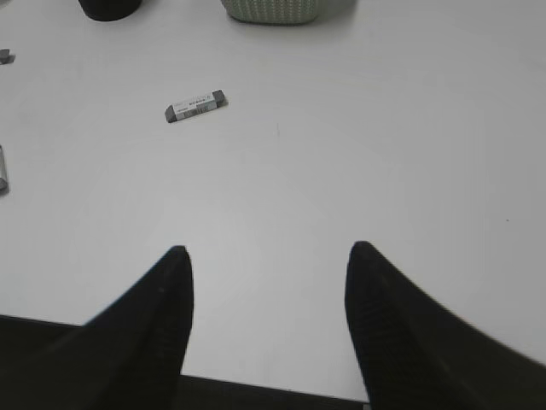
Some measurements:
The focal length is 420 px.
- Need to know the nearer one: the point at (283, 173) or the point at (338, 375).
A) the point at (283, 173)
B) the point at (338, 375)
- B
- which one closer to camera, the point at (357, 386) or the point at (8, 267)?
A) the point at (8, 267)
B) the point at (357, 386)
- B
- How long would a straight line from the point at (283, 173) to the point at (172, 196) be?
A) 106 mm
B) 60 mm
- A
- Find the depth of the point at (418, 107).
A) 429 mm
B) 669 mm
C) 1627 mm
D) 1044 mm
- A
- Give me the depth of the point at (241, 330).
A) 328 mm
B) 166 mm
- A
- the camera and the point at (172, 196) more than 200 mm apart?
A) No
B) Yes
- B
